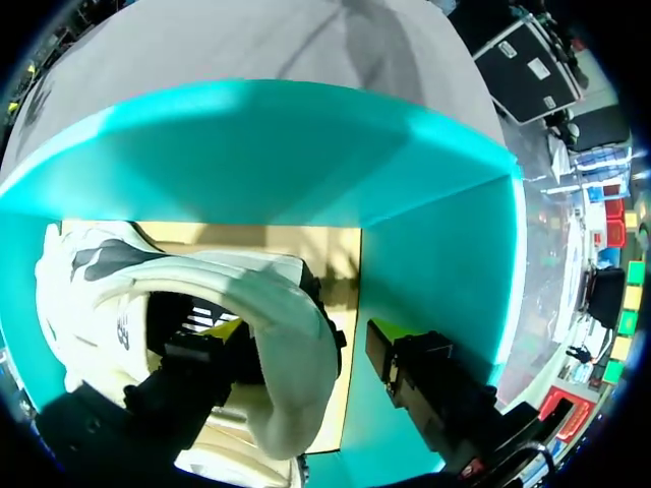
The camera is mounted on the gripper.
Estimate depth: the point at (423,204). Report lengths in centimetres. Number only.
9.1

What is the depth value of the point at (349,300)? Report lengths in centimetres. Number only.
17.3

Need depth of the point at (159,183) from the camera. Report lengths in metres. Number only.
0.062

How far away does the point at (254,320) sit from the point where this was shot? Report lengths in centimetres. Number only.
6.8

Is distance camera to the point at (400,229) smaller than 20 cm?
Yes

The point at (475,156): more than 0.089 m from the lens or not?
No

